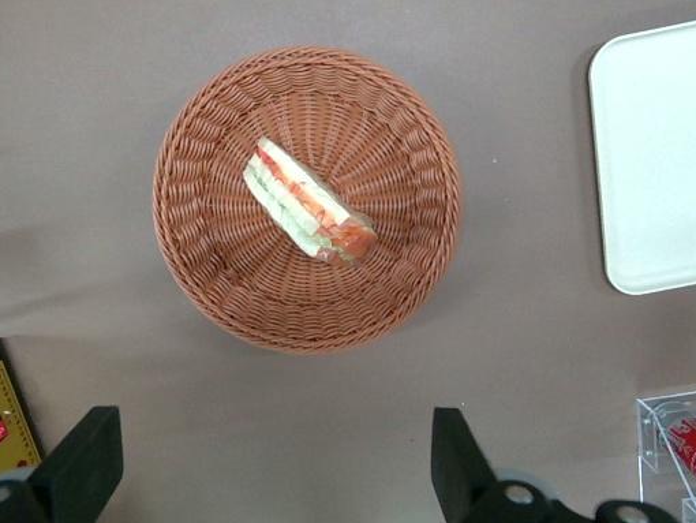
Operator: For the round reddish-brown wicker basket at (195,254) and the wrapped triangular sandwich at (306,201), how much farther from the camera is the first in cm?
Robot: about 8.4 cm
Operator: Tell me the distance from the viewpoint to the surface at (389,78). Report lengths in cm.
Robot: about 47.3 cm
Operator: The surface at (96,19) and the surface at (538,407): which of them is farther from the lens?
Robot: the surface at (538,407)
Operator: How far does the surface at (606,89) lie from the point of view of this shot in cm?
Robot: about 53.4 cm
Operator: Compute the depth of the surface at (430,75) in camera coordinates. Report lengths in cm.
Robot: about 52.6 cm
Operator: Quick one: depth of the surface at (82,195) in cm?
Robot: about 54.4 cm
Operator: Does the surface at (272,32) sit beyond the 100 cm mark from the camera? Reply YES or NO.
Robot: NO
